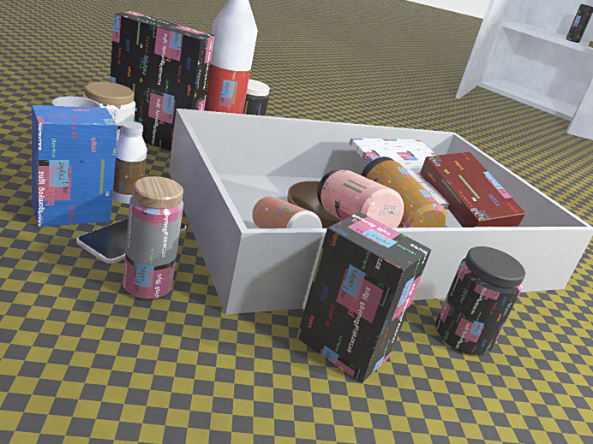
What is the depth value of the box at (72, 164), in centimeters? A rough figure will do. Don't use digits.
Seventy-six centimetres
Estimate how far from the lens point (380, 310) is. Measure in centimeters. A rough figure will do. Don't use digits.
Sixty-one centimetres
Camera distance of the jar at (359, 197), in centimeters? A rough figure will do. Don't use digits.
Seventy-eight centimetres
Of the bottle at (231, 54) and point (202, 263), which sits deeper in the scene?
The bottle at (231, 54)
